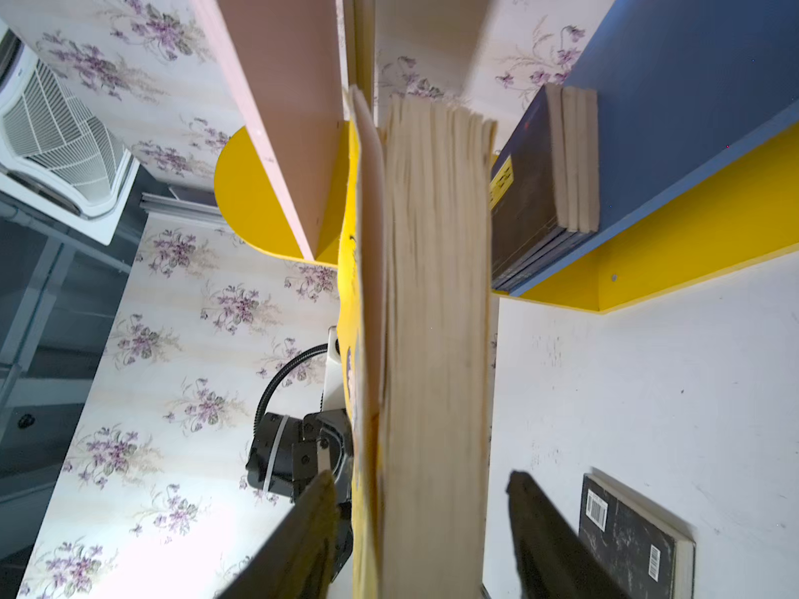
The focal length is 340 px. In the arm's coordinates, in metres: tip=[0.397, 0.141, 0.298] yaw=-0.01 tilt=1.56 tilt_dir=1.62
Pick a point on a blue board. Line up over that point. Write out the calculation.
Blue board: at (709, 73)
Spot straight below the gripper: right of the image
Offset right in the image: about 0.131 m (measured parallel to the ground, though from here the point appears left of the landing spot)
Offset up in the image: about 0.170 m
Image right, in the arm's axes = (cos(yaw), sin(yaw)) = (cos(-0.01), sin(-0.01)) = (1.000, -0.010)
Image up, in the arm's axes = (-sin(yaw), cos(yaw)) = (0.010, 1.000)
Move = offset right * image right + offset up * image up = 0.131 * (1.000, -0.010) + 0.170 * (0.010, 1.000) = (0.133, 0.169) m
Target = tip + move = (0.397, 0.141) + (0.133, 0.169) = (0.530, 0.310) m
Distance to move = sqrt(0.133^2 + 0.169^2) = 0.215 m
Lined up before the move (within 0.02 m)? 0.215 >= 0.02, so no
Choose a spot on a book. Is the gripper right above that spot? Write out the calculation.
Book: at (639, 547)
Spot straight below the gripper: right of the image
Offset right in the image: about -0.228 m
Offset up in the image: about 0.113 m
Image right, in the arm's axes = (cos(yaw), sin(yaw)) = (cos(-0.01), sin(-0.01)) = (1.000, -0.010)
Image up, in the arm's axes = (-sin(yaw), cos(yaw)) = (0.010, 1.000)
Move = offset right * image right + offset up * image up = -0.228 * (1.000, -0.010) + 0.113 * (0.010, 1.000) = (-0.227, 0.115) m
Target = tip + move = (0.397, 0.141) + (-0.227, 0.115) = (0.170, 0.256) m
Distance to move = sqrt((-0.227)^2 + 0.115^2) = 0.254 m
Lined up (within 0.02 m)? 0.254 >= 0.02, so no
